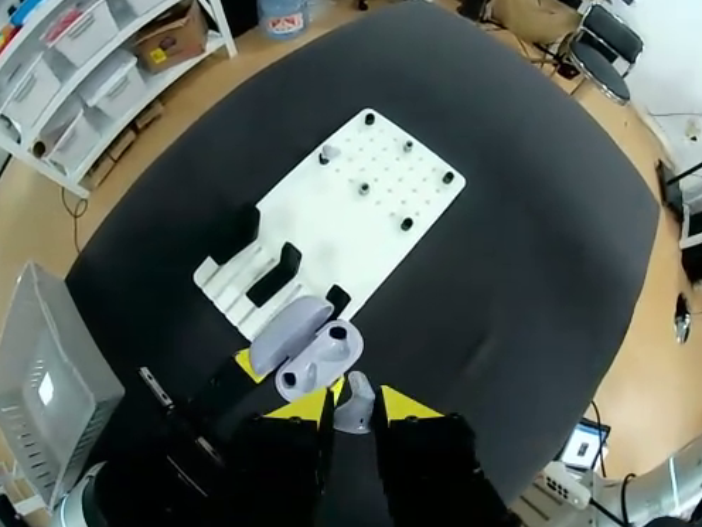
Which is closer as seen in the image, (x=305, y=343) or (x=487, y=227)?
(x=305, y=343)

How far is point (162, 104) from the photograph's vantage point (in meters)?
1.238

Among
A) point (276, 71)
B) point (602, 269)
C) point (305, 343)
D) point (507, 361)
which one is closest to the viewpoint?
point (305, 343)

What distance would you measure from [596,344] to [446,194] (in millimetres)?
296

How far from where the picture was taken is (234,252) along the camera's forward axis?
0.937 feet

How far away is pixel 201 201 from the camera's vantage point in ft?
1.069

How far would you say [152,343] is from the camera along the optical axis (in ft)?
0.944

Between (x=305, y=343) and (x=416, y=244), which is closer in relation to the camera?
(x=305, y=343)

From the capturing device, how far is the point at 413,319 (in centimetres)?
30.2

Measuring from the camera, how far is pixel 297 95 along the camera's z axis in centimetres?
36.1

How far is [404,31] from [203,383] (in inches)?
23.82

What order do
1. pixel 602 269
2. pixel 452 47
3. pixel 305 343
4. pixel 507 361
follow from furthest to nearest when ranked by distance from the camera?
pixel 452 47, pixel 602 269, pixel 507 361, pixel 305 343

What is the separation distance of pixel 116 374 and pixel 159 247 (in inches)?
6.94

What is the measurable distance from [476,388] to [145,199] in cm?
47.3

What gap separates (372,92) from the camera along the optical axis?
1.195 feet

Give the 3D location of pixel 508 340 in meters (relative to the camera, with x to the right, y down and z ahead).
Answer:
(0.179, 0.086, 0.298)

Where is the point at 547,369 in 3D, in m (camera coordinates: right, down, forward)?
(0.238, 0.126, 0.291)

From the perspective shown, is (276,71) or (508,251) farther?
(276,71)

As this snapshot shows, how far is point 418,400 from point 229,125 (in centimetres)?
40.8

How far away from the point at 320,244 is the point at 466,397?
0.747ft

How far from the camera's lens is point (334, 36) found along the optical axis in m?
0.394

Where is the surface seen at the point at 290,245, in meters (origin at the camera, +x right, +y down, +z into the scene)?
(-0.055, -0.016, 0.269)

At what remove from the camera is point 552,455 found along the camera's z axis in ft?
0.868
